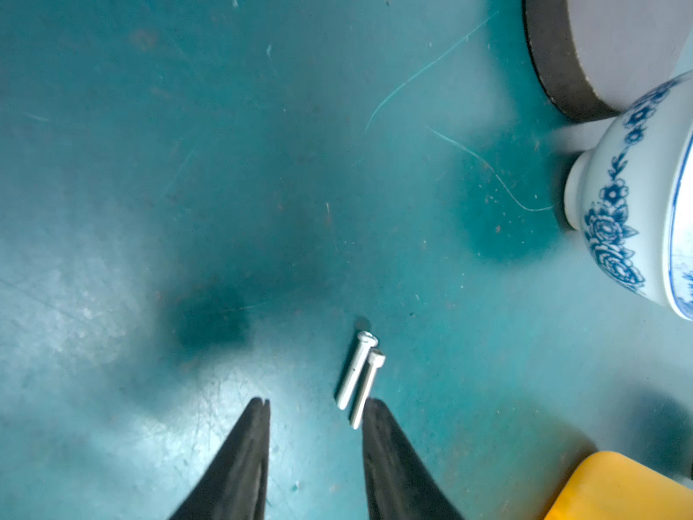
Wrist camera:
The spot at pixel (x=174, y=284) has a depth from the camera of 9.4 centimetres.
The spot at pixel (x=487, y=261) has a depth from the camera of 16.4 centimetres.
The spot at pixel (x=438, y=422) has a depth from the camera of 16.4 centimetres.
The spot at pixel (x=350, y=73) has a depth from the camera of 11.3 centimetres.
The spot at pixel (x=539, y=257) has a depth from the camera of 18.4 centimetres.
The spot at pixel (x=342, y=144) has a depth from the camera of 11.6 centimetres.
